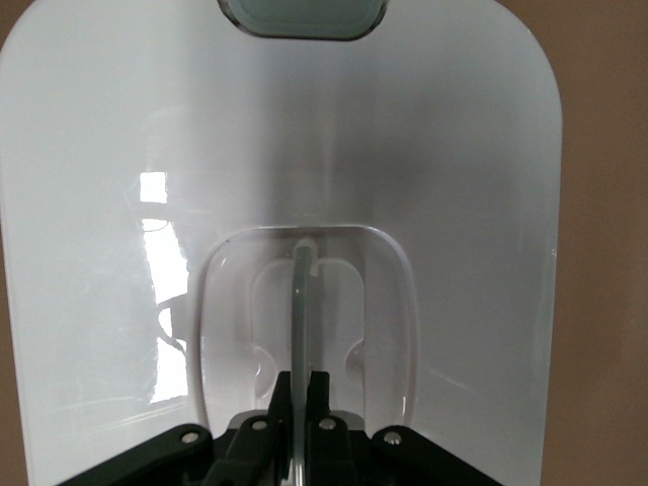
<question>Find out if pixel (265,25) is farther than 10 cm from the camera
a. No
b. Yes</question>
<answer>b.</answer>
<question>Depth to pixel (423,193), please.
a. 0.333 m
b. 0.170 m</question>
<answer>b.</answer>
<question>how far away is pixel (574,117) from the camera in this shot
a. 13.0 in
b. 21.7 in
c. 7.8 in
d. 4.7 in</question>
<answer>a.</answer>
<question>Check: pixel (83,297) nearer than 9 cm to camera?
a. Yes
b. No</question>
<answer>b.</answer>
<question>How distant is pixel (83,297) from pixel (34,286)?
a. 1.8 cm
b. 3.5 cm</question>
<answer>a.</answer>
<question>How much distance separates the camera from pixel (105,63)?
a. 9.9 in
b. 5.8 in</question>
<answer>b.</answer>
